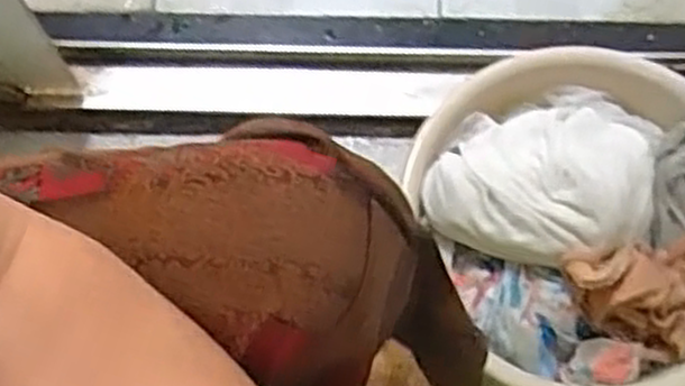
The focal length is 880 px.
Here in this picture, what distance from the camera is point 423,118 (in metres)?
0.882

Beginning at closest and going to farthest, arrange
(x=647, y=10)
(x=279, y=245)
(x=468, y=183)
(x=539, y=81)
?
1. (x=279, y=245)
2. (x=468, y=183)
3. (x=539, y=81)
4. (x=647, y=10)

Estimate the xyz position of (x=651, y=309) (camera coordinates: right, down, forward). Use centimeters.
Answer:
(25.2, 9.5, 71.0)

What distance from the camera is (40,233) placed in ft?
1.135

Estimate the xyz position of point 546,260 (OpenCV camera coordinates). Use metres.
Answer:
(0.167, 0.056, 0.716)

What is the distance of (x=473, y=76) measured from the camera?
84.9 centimetres

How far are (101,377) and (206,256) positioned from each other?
0.206ft

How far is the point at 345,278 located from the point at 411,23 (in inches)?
23.94

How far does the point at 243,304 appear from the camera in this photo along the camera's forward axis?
358 mm

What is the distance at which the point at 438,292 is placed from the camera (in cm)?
46.1

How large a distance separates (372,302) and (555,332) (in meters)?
0.404

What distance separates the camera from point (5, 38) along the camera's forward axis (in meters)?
0.787

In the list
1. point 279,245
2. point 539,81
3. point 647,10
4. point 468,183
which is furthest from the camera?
point 647,10

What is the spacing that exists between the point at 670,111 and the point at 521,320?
0.251 m

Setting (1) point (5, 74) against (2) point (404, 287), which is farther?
(1) point (5, 74)

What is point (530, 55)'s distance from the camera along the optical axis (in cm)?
82.0

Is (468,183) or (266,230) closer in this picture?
(266,230)

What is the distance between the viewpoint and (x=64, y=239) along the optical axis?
35.2 cm

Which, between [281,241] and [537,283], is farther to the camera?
[537,283]

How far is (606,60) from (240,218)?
0.537 metres

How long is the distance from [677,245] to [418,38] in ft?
1.088

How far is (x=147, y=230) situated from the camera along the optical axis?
36.5 centimetres

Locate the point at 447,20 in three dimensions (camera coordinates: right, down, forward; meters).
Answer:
(0.111, -0.182, 0.929)
